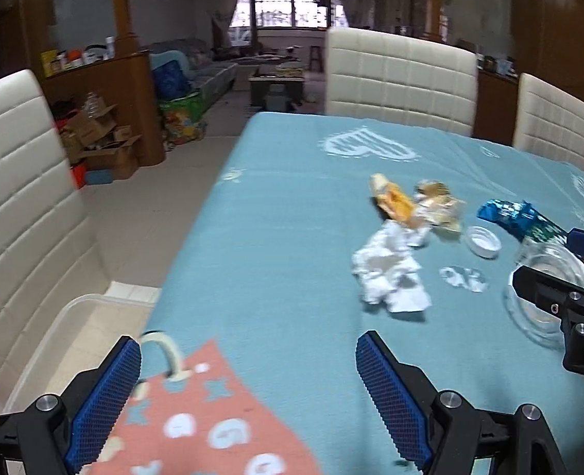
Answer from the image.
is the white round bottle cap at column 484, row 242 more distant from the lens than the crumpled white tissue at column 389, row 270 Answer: Yes
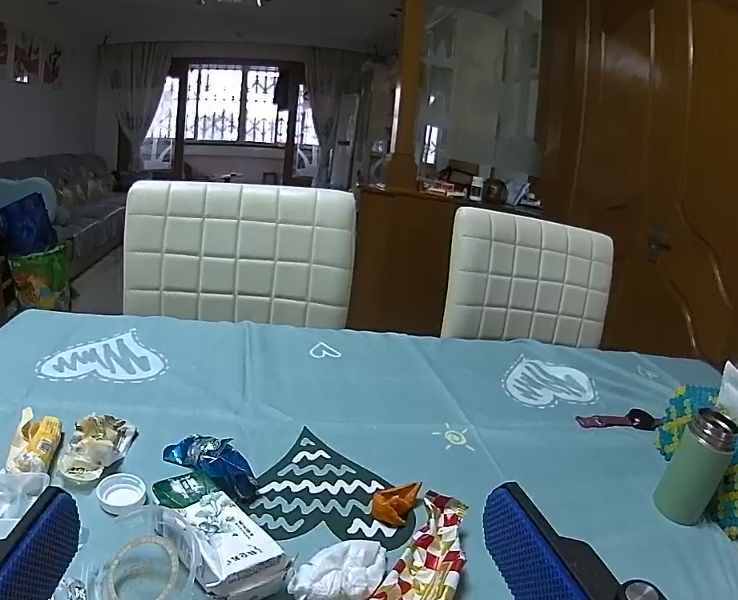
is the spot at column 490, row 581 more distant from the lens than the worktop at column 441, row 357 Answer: No
